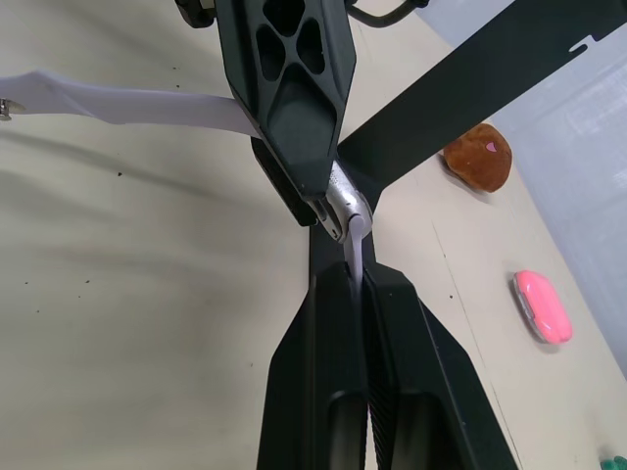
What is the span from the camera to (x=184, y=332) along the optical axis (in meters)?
0.144

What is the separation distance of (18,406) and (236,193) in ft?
0.400

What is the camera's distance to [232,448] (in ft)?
0.445

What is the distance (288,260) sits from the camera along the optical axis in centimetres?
19.9

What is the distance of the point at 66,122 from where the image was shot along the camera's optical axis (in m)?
0.152

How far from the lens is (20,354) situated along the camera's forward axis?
109mm

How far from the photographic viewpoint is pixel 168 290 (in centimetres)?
14.7

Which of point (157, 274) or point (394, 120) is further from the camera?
point (394, 120)

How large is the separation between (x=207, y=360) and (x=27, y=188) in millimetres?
87

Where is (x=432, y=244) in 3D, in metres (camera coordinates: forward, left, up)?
(0.318, -0.098, -0.010)

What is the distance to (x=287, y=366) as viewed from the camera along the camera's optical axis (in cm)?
6.5

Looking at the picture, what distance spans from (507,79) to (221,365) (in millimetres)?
184

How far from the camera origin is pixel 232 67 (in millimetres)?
77

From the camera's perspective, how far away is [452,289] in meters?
0.304

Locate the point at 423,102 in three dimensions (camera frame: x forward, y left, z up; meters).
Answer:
(0.201, -0.057, 0.068)

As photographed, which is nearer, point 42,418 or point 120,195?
point 42,418

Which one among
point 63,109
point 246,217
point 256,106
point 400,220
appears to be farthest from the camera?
point 400,220

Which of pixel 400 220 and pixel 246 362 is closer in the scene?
pixel 246 362

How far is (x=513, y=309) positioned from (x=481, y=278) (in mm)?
54

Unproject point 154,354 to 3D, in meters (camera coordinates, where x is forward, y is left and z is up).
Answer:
(0.133, 0.055, -0.043)

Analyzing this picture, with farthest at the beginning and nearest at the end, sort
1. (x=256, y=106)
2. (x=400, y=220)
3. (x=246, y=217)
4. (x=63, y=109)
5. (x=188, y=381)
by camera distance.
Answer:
(x=400, y=220), (x=246, y=217), (x=188, y=381), (x=63, y=109), (x=256, y=106)

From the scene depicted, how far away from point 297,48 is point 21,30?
0.490ft
